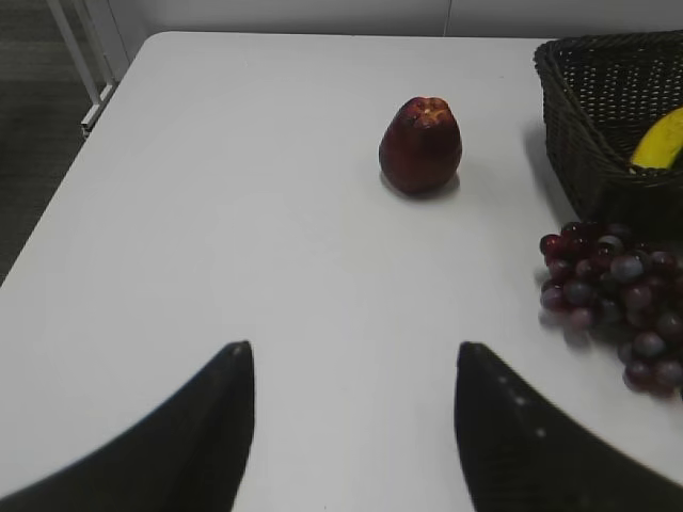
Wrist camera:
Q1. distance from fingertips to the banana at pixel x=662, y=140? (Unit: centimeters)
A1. roughly 43.3 cm

